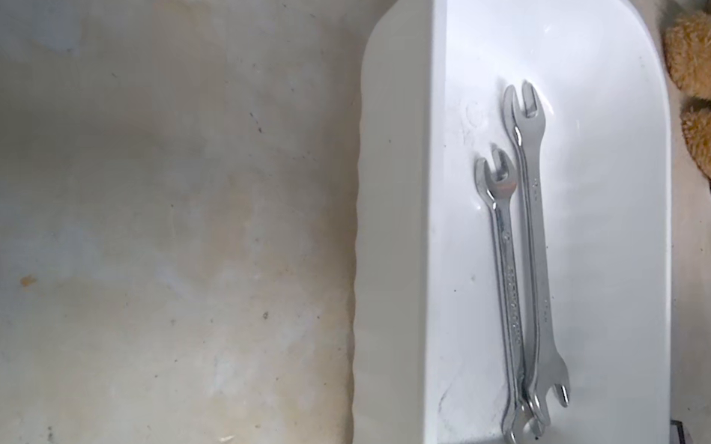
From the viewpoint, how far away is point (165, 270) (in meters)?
0.18

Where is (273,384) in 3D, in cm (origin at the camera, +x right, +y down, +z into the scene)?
(-3.0, 5.7, 18.9)

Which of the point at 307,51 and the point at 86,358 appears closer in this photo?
the point at 86,358

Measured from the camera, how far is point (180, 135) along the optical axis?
18.7 cm

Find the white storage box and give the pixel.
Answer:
(397, 283)

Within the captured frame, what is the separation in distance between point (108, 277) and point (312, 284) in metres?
0.07

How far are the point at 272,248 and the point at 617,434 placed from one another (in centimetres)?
18.2

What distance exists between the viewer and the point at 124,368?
0.17 m

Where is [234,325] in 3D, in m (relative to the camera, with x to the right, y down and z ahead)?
(-0.042, 0.035, 0.186)

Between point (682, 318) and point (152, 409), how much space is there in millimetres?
388

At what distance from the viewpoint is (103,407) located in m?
0.16

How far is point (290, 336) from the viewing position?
19.5cm

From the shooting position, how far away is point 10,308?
15.7 cm

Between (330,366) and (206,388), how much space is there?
4.7 centimetres

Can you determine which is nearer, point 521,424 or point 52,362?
point 52,362

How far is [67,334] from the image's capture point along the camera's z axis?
0.532 ft

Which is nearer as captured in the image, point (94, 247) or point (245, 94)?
point (94, 247)

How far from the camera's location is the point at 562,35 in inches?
9.53
